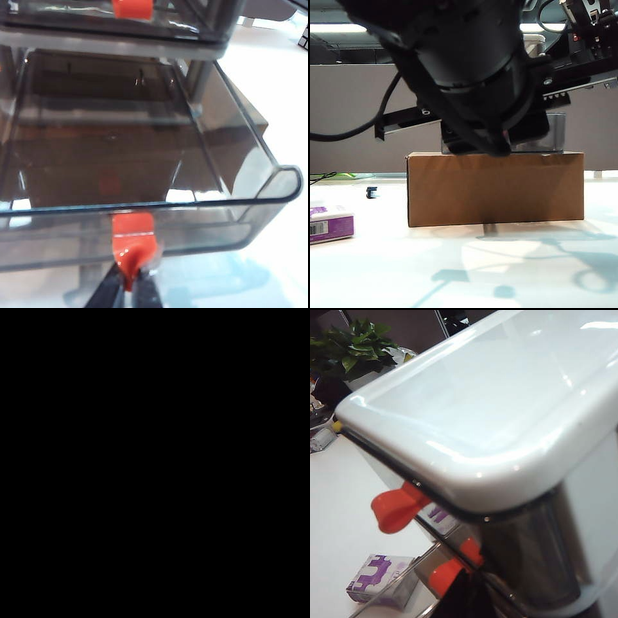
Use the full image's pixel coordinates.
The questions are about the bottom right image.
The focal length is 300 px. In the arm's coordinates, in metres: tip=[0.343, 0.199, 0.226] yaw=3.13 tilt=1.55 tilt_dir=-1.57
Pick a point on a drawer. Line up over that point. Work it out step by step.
Drawer: pixel (548, 441)
Going straight down, the gripper lands at: (471, 581)
Error right in the picture: about 0.033 m
Error up in the picture: about -0.007 m, ignoring height (the point only appears above the landing spot because of the viewpoint)
Picture right, in the arm's axes = (cos(yaw), sin(yaw)) = (cos(3.13), sin(3.13)) = (-1.000, 0.012)
Picture up, in the arm's axes = (-sin(yaw), cos(yaw)) = (-0.012, -1.000)
Move = error right * picture right + error up * picture up = 0.033 * (-1.000, 0.012) + (-0.007) * (-0.012, -1.000) = (-0.033, 0.007) m
Target = tip + move = (0.343, 0.199) + (-0.033, 0.007) = (0.310, 0.206) m
Length of the move = sqrt((-0.033)^2 + 0.007^2) = 0.034 m
Lined up before moving (within 0.02 m)? 0.034 >= 0.02, so no
